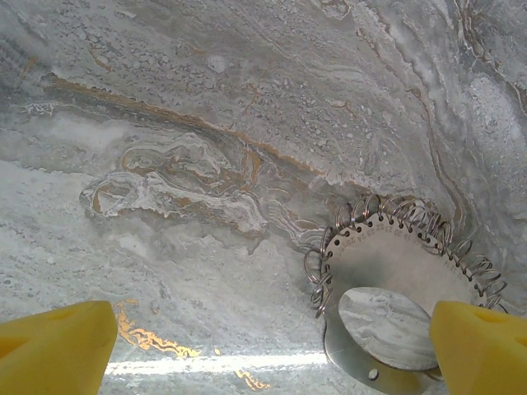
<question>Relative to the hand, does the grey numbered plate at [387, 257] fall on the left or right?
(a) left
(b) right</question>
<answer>b</answer>
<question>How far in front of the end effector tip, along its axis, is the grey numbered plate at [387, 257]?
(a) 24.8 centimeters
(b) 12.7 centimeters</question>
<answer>b</answer>
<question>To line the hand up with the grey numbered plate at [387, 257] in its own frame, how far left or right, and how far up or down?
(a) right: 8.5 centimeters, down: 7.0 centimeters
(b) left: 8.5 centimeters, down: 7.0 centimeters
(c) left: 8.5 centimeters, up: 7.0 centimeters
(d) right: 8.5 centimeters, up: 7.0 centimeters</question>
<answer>a</answer>
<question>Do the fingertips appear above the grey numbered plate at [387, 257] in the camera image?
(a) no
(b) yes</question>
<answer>a</answer>
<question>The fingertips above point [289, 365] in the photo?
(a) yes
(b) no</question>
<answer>a</answer>
